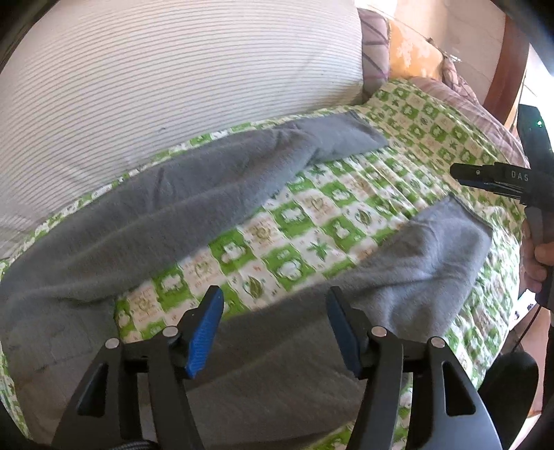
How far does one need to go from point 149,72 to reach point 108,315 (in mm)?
362

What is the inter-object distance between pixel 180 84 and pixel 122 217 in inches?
9.86

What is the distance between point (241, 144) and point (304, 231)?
0.459 feet

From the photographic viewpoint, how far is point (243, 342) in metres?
0.158

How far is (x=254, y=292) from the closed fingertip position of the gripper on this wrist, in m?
0.070

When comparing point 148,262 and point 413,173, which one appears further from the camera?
point 413,173

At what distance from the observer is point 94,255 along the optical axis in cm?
17.8

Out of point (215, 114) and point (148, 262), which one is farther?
point (215, 114)

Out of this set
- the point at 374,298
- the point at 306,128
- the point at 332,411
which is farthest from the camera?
the point at 306,128

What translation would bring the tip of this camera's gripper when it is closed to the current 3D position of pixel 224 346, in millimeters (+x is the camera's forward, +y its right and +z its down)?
(26, -43, 59)

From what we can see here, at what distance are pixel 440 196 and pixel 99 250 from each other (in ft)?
1.628

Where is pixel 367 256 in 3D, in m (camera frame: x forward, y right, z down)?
(0.216, 0.100, 0.025)

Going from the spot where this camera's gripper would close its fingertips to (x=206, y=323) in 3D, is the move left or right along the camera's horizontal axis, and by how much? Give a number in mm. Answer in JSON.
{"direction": "left", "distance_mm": 30}

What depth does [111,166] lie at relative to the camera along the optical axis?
289 millimetres

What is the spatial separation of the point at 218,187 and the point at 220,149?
6.3 cm

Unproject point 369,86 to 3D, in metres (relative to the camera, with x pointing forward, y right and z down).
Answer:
(0.456, 0.269, -0.421)

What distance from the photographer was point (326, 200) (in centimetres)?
25.1

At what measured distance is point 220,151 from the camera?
25.1 centimetres

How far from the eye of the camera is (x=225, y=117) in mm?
367

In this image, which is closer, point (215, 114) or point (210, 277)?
point (210, 277)

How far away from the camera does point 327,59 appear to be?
0.372 meters

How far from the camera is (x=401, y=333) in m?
0.150

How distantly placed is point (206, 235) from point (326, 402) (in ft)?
0.635

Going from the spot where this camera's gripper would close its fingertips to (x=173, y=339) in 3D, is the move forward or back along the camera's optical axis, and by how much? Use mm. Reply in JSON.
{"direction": "back", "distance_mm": 64}

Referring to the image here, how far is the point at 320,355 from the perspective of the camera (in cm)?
14.8

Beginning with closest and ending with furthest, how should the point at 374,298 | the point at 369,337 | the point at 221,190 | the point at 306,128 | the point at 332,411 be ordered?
the point at 369,337
the point at 332,411
the point at 374,298
the point at 221,190
the point at 306,128

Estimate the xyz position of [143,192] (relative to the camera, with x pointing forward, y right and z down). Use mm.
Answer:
(218, -160, -50)
